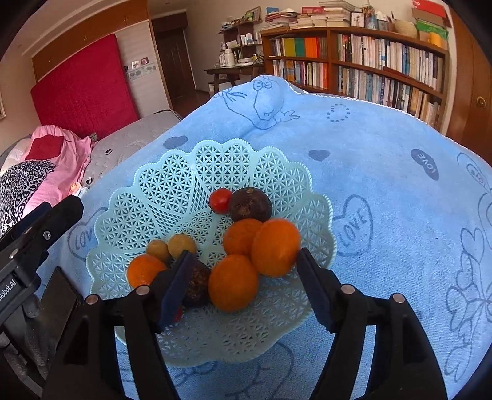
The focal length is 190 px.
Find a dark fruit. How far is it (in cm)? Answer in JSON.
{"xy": [248, 202], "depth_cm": 17.2}
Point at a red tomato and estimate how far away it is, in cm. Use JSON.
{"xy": [219, 199], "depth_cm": 19.4}
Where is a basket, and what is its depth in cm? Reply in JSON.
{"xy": [164, 202], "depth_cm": 20.9}
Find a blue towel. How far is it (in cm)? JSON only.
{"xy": [403, 209], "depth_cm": 16.8}
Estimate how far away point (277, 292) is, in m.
0.12
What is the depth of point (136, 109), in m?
2.64
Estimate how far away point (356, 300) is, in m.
0.06
